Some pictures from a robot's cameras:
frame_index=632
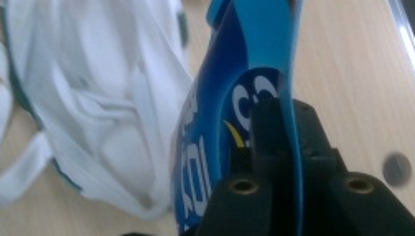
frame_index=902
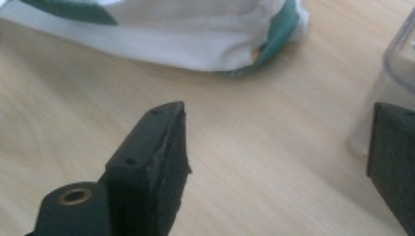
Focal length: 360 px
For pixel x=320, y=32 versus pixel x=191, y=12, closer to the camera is pixel x=191, y=12.
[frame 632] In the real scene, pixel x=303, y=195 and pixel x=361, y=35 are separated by 472 mm, point to point.
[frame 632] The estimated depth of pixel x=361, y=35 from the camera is 485 mm.
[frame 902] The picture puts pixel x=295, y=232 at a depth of 180 mm.
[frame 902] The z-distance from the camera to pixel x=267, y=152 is 200 mm.
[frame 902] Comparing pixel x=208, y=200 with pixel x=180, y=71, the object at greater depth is pixel x=180, y=71.
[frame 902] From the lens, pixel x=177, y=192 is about 89 mm away.
